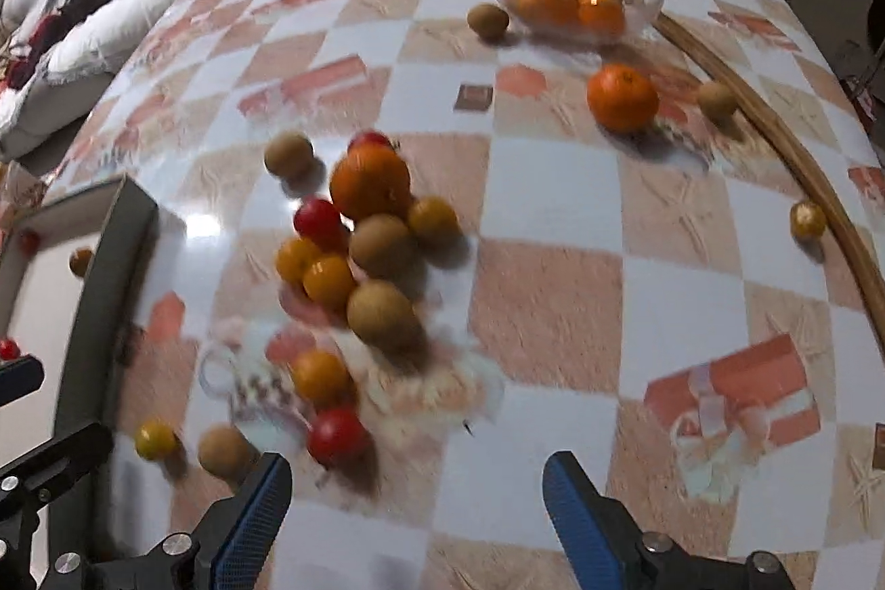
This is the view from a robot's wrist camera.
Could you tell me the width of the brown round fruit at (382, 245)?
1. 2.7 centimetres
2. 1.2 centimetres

1.

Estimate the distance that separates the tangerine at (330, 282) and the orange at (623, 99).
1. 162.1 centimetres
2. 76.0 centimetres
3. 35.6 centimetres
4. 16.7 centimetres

4.

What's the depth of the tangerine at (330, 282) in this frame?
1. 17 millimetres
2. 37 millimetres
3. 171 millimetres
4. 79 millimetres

3.

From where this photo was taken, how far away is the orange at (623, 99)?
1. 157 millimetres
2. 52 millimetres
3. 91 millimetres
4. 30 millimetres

1.

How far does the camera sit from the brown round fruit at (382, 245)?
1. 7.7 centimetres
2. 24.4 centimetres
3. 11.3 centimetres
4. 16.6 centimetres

4.

